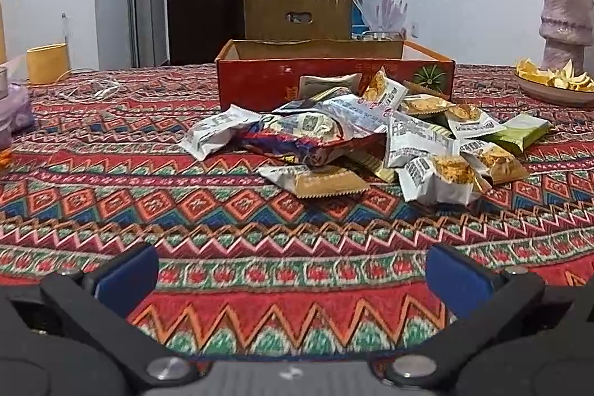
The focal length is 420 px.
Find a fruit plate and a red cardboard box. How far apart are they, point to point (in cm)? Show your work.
Fruit plate: pixel (563, 96), depth ~ 59.4 cm
Red cardboard box: pixel (257, 73), depth ~ 53.3 cm
Offset across the image ~ 49.6 cm
Depth offset = 59.4 - 53.3 = 6.1 cm
Straight-line distance = sqrt(offset across the image**2 + depth offset**2) = sqrt(49.6**2 + 6.1**2) = 50.0 cm
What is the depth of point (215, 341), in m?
0.189
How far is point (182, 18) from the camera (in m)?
4.530
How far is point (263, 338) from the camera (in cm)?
19.2
